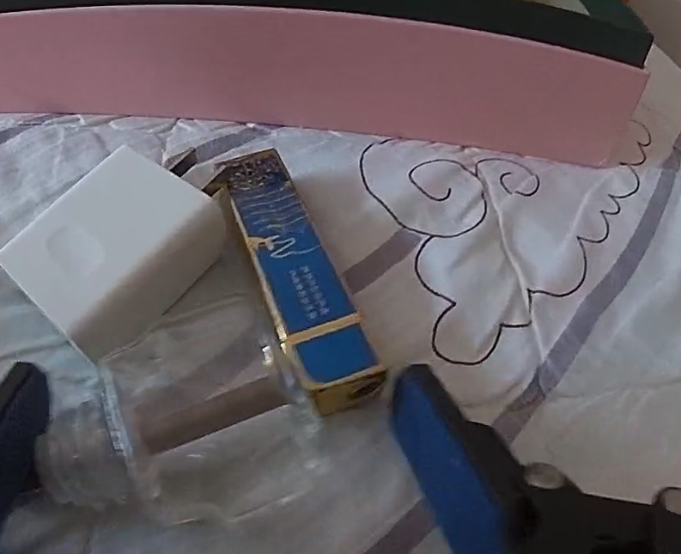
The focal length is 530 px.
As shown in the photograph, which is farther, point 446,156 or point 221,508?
point 446,156

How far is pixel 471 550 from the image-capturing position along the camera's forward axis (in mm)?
78

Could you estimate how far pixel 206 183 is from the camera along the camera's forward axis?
159mm

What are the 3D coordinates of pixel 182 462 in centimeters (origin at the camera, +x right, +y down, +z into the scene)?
(-3.3, 4.2, 10.9)

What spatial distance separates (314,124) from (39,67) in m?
0.103

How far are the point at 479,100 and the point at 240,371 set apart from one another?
117mm

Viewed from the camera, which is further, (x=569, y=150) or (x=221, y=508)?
(x=569, y=150)

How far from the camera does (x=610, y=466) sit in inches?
4.66

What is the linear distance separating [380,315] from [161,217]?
0.200ft

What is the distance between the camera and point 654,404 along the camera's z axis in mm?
129

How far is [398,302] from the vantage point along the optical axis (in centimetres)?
14.2

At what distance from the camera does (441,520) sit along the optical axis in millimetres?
91

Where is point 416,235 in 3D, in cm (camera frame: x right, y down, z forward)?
(2.3, -1.2, 15.6)

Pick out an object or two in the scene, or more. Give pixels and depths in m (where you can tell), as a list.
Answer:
- pink-walled box [280,76]: 0.164 m
- clear glass bottle [194,436]
- smooth white charger block [117,247]: 0.116 m

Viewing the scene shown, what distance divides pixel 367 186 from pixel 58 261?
95 mm

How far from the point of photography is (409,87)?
167mm

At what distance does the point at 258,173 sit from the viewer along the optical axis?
0.485ft

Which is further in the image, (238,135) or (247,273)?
(238,135)
